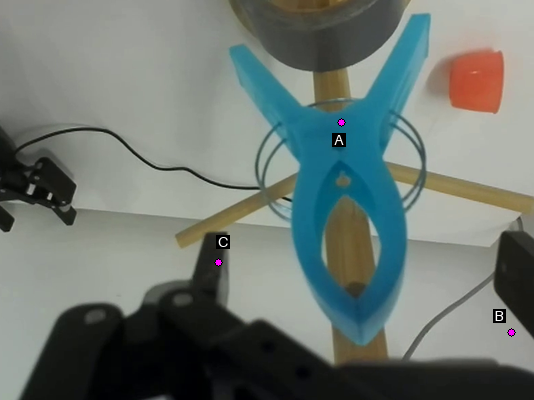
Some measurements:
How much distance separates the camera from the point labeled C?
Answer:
13.5 cm
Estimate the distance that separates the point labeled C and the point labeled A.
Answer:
6.8 cm
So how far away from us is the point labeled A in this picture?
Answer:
17.0 cm
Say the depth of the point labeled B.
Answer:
68.2 cm
